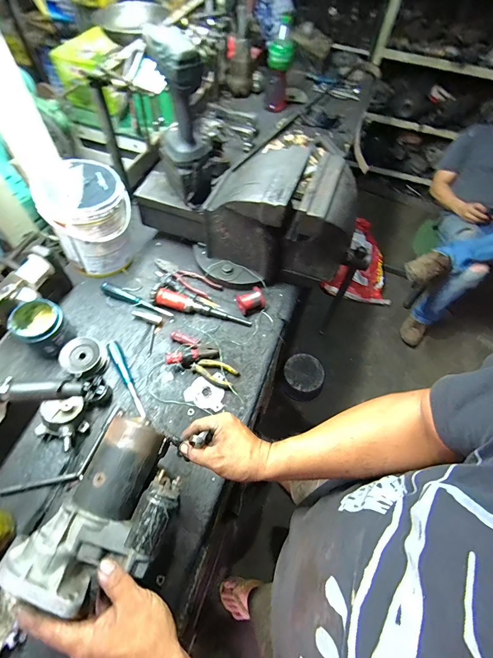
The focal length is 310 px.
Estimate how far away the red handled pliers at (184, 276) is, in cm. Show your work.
Edge pixels: (161, 259), (220, 291)
Actual span parallel to the image plane ≈ 16.9 cm
Apparent span = √((220 - 161)² + (291 - 259)²) = 67 px
Depth = focal length · actual span / apparent span = 310 · 16.9 / 67 = 78.2 cm
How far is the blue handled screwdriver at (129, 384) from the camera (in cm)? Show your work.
Edge pixels: (109, 341), (146, 415)
Actual span parallel to the image plane ≈ 17.0 cm
Apparent span = √((146 - 109)² + (415 - 341)²) = 83 px
Depth = focal length · actual span / apparent span = 310 · 17.0 / 83 = 63.5 cm
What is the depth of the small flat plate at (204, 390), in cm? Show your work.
Edge pixels: (183, 392), (225, 392)
Actual span parallel to the image plane ≈ 8.8 cm
Apparent span = 225 - 183 = 42 px
Depth = focal length · actual span / apparent span = 310 · 8.8 / 42 = 65.0 cm
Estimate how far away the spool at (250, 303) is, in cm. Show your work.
Edge pixels: (238, 307), (264, 295)
Actual span parallel to the image plane ≈ 6.8 cm
Apparent span = √((264 - 238)² + (307 - 295)²) = 29 px
Depth = focal length · actual span / apparent span = 310 · 6.8 / 29 = 72.7 cm
